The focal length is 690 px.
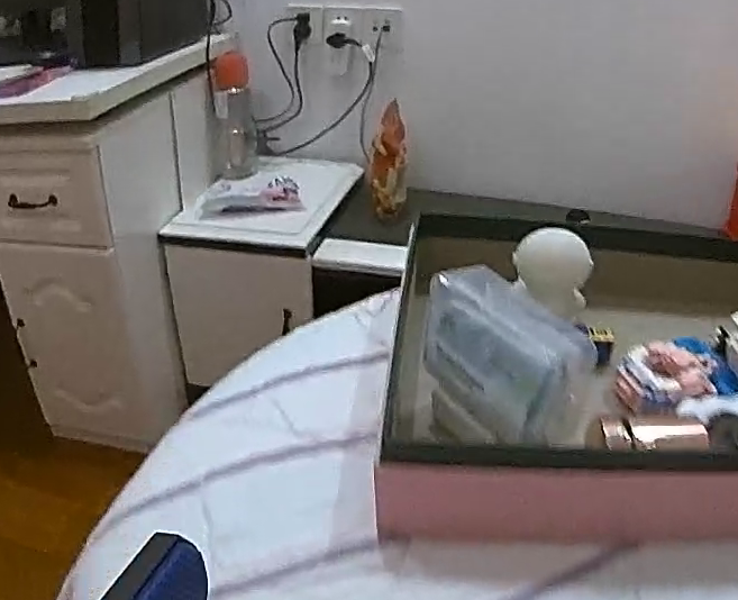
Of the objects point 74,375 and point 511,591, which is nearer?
point 511,591

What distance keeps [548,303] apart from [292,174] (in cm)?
107.3

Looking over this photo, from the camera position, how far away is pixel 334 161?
1.498 m

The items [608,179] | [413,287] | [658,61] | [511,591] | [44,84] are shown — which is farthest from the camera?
[608,179]

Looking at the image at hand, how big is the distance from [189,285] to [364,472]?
1.017m

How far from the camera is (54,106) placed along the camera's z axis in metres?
0.991

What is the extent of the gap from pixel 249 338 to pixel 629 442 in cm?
108.7

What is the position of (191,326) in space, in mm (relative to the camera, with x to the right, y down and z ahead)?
(-354, 49, 1345)

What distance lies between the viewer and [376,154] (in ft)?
4.288

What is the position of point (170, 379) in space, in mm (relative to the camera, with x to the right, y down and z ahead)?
(-406, 154, 1359)

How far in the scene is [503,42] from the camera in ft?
4.272

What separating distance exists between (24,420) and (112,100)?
2.623ft

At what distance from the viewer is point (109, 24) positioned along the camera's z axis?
1123 mm

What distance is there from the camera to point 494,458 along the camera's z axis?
0.913 feet

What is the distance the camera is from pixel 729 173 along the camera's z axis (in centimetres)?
130.4

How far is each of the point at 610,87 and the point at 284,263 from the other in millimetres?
729

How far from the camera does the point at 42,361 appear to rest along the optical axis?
1.282m

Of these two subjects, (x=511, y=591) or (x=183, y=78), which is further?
(x=183, y=78)

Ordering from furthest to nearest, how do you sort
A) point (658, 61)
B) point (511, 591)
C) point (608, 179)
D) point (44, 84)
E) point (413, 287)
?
1. point (608, 179)
2. point (658, 61)
3. point (44, 84)
4. point (413, 287)
5. point (511, 591)

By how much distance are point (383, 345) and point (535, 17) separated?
1.057 meters

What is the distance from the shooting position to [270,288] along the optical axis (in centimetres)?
125.2

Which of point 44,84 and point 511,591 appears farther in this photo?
point 44,84

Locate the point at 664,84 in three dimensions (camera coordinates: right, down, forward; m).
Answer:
(0.579, -0.444, 1.257)
